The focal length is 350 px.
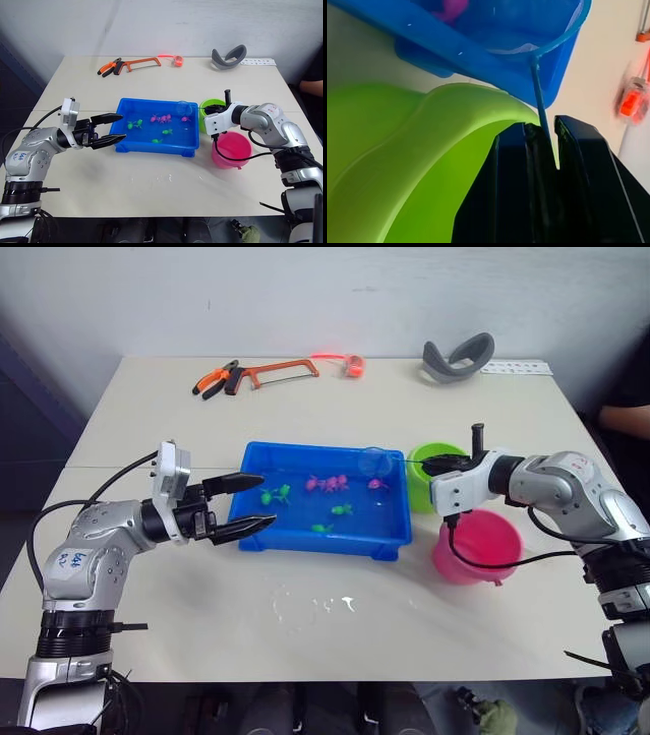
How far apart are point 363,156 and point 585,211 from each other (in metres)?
0.078

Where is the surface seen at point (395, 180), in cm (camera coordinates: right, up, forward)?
(-2.5, -1.6, 10.0)

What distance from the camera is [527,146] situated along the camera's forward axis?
76mm

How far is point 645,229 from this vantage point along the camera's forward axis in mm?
59

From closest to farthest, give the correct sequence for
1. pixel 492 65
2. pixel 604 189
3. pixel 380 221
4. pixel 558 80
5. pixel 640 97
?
pixel 604 189 → pixel 380 221 → pixel 492 65 → pixel 558 80 → pixel 640 97

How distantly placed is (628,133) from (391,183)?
22.54 inches

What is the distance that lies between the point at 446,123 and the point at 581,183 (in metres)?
0.059

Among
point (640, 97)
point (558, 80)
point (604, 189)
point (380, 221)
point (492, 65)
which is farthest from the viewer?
point (640, 97)

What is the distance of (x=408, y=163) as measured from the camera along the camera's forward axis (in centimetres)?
10.2

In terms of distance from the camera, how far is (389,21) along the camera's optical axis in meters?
0.103

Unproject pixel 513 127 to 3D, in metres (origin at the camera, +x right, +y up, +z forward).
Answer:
(0.006, -0.001, 0.084)

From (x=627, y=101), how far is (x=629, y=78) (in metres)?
0.040

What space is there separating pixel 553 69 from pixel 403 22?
0.112 meters

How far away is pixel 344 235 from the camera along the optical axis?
10.0 cm

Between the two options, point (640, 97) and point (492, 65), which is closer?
point (492, 65)

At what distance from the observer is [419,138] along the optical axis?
11.0 centimetres

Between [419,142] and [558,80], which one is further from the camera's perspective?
[558,80]

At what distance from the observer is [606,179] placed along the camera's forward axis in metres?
0.065

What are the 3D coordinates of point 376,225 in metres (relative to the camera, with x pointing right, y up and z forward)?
(-0.030, -0.028, 0.098)

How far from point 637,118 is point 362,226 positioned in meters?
0.517

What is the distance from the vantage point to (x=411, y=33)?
0.109 metres

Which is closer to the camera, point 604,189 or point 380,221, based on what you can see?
point 604,189

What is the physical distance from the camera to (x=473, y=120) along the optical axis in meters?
0.115
